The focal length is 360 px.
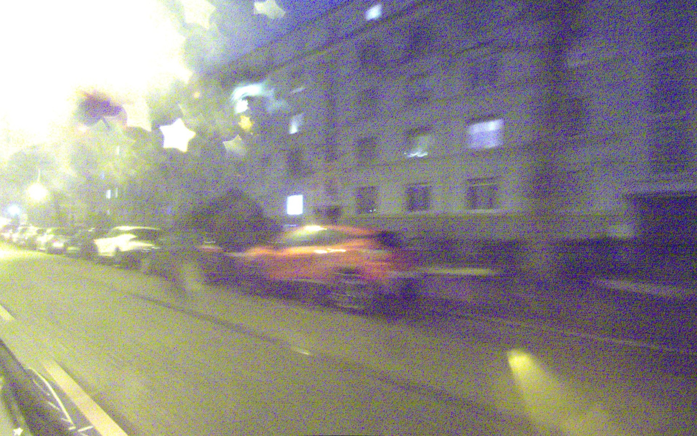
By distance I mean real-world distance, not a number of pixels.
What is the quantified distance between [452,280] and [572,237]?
3273mm

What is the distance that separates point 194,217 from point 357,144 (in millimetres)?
14273

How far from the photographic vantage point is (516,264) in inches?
395

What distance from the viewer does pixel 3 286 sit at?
910cm

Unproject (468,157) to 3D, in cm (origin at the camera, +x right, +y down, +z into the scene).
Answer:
(631, -292, 1826)

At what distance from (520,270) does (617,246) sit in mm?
2200

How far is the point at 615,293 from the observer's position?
8009 mm

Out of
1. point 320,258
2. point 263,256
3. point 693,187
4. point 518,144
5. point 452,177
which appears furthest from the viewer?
point 452,177

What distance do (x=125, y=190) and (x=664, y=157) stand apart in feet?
182

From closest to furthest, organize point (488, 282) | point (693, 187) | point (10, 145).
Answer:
point (488, 282) < point (693, 187) < point (10, 145)

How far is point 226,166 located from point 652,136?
1161 inches

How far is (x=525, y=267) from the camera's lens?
9.77 meters

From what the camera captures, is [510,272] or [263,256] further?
[510,272]

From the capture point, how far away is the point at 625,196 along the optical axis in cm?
1420

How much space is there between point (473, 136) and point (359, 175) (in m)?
7.21

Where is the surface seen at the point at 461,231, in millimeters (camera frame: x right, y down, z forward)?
(5992, 706, 18379)

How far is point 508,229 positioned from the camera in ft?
55.4

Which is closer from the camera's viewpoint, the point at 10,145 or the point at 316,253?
the point at 316,253

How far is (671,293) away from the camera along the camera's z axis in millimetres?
7769

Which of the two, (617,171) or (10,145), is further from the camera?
(10,145)

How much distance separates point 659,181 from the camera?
1356 cm

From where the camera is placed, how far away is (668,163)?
44.8 feet

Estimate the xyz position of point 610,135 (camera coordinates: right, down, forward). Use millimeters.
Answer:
(10671, -3154, 14453)
